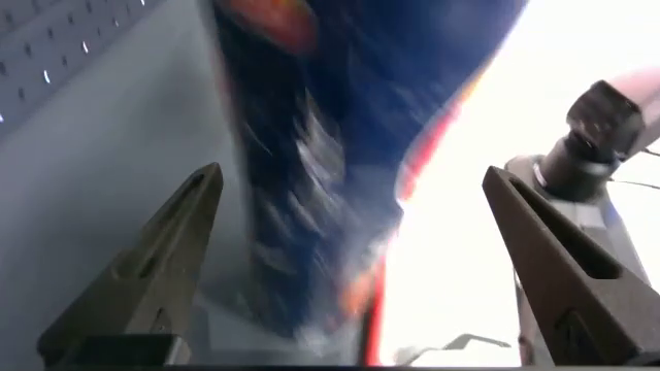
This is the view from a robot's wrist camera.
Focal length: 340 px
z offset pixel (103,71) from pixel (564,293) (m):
0.227
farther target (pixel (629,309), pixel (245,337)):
pixel (245,337)
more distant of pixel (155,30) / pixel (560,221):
pixel (155,30)
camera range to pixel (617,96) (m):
0.373
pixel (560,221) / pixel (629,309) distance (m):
0.029
